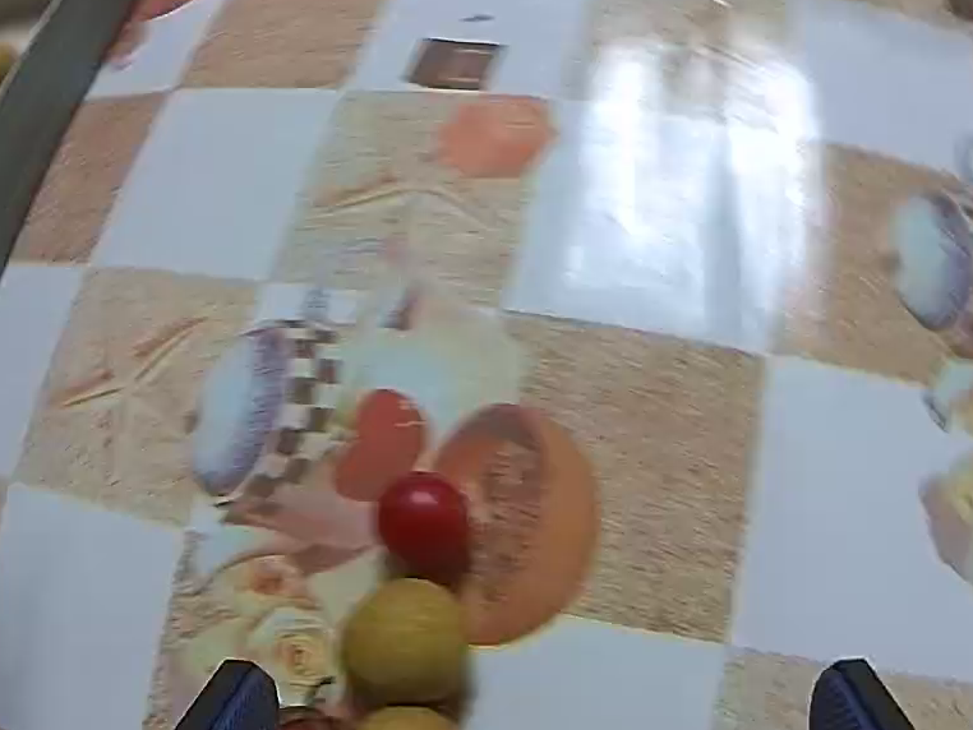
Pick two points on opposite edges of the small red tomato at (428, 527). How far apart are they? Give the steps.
Real size ≈ 2.0 cm
Opposite edges: (377, 527), (470, 527)
Size in pixels = 470 - 377 = 93 px
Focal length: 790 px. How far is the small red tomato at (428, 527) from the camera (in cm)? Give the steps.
Distance = focal length × real size / size in pixels = 790 × 2.0 / 93 = 17.0 cm
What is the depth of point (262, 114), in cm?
21.5
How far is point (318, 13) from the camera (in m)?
0.23
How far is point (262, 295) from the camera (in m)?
0.20
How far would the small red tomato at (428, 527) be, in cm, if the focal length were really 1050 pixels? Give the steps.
Distance = focal length × real size / size in pixels = 1050 × 2.0 / 93 = 22.6 cm
